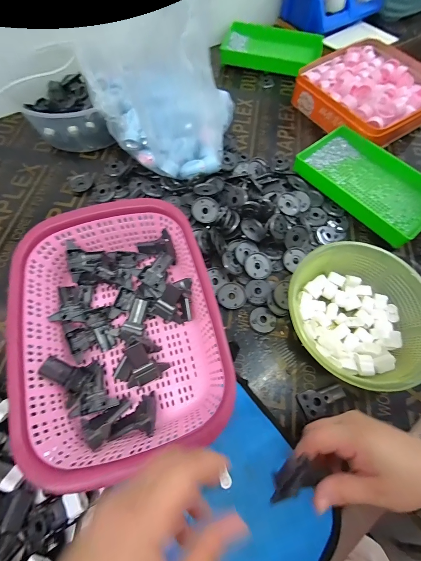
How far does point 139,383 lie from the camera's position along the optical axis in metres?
0.324

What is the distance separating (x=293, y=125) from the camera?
0.590 meters

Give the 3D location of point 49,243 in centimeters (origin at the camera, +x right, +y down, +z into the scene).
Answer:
(-21.5, -5.0, 35.0)

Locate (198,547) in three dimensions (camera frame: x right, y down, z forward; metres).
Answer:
(-0.006, 0.140, 0.138)

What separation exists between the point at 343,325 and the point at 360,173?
0.321 m

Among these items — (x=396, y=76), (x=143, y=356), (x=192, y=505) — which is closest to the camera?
(x=192, y=505)

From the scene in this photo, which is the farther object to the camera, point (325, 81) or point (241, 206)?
point (325, 81)

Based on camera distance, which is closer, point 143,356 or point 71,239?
point 143,356

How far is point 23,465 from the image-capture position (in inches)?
9.40

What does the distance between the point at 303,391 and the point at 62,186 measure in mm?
536

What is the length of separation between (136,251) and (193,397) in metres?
0.227

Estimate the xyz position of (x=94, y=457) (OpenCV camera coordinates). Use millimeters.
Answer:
(-117, 178, 265)

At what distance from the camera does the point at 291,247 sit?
43.2 cm

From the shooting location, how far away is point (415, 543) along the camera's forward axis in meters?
0.726

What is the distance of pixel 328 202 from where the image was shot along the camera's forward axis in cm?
48.0

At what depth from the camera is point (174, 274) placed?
403 mm

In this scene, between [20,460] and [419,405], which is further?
[419,405]

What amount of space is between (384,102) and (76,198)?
0.606 metres

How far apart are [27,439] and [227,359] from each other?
0.680 ft

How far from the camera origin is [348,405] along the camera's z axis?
13.52 inches

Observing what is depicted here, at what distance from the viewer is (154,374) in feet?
1.063

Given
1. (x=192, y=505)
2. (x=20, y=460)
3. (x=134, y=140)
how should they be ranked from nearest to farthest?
(x=192, y=505), (x=20, y=460), (x=134, y=140)

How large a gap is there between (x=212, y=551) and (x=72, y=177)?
1.823 ft
